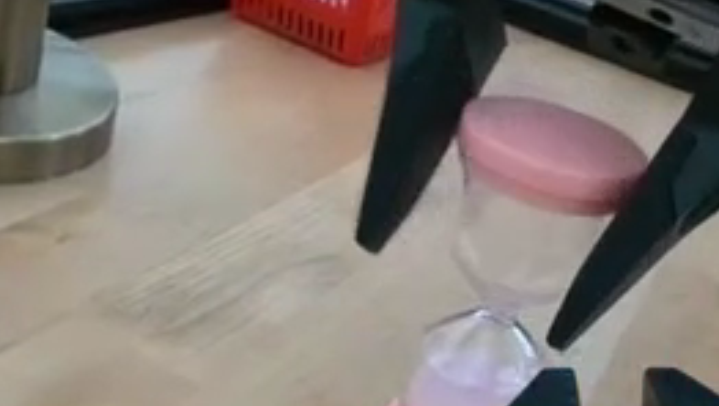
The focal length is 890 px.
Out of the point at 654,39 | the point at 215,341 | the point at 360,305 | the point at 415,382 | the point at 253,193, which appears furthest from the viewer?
the point at 253,193

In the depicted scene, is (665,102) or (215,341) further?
(665,102)

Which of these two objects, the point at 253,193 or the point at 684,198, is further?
the point at 253,193

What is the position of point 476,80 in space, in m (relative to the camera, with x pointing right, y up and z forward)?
(0.030, 0.030, 0.222)

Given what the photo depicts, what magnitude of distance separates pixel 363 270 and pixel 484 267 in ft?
0.41

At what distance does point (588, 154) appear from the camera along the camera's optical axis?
19.1cm

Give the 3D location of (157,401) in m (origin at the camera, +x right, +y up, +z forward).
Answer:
(-0.052, -0.053, 0.246)

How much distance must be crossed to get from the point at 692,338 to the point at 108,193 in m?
0.22

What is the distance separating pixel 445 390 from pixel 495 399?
1.3cm

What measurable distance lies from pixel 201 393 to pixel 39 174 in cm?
12.5

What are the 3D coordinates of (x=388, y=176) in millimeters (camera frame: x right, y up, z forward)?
(7, 6, 204)

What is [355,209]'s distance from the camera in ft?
1.19

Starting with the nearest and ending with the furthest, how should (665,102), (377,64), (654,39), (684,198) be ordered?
(684,198) → (654,39) → (377,64) → (665,102)

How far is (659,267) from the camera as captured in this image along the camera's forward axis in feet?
1.21

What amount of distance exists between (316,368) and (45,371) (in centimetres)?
7.2

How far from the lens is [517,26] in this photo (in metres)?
0.67

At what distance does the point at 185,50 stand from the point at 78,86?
0.12 m

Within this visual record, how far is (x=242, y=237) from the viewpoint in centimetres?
32.9

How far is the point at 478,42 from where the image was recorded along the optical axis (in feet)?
0.71

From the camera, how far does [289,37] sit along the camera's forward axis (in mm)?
526

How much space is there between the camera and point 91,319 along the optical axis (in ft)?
0.90

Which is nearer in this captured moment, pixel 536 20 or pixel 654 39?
pixel 654 39

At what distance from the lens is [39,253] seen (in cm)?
29.8
